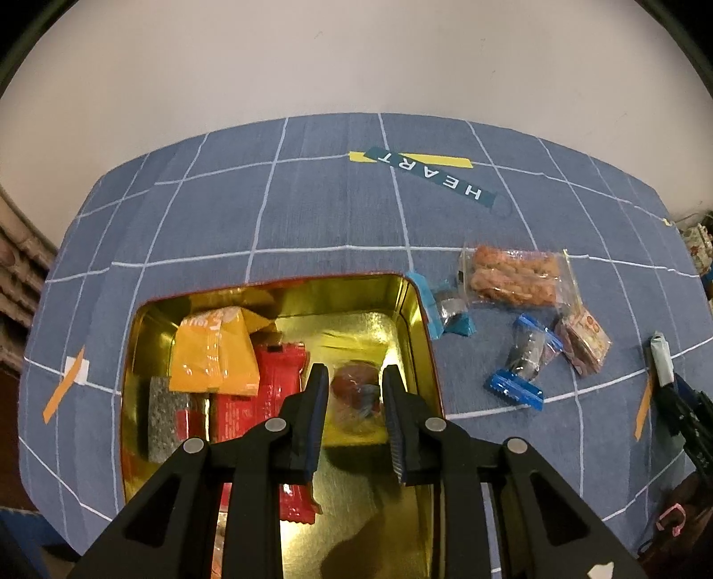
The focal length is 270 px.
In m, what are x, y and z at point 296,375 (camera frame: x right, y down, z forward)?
(-0.035, 0.043, 0.156)

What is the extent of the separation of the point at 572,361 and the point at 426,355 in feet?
0.458

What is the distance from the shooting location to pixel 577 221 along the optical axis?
22.7 cm

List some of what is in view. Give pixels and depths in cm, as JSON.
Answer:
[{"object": "HEART label", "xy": [432, 176], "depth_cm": 24.9}, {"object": "grey bar", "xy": [165, 414], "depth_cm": 12.8}, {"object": "gold-lined toffee tin", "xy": [419, 312], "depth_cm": 13.2}, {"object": "red packet", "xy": [276, 374], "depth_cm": 15.5}, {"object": "small square cake", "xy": [584, 343], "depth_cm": 14.7}, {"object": "orange packet", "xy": [214, 352], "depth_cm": 13.3}]

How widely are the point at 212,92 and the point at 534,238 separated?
43.1 cm

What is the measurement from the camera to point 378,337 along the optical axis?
17.5 centimetres

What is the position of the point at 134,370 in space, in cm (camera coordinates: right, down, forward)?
(-13.7, 4.2, 12.6)

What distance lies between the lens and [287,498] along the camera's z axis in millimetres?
123

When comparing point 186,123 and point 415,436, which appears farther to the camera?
point 186,123

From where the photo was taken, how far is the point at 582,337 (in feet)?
0.487

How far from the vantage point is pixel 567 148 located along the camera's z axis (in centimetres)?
29.9

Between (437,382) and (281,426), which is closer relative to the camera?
(281,426)

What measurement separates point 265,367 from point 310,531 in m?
0.110

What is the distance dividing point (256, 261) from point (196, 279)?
5.6 cm

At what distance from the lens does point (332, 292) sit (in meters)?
0.156

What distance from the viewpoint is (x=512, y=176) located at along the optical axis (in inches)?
10.00

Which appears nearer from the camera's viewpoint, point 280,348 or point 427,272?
point 280,348

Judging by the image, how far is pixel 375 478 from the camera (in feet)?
0.460
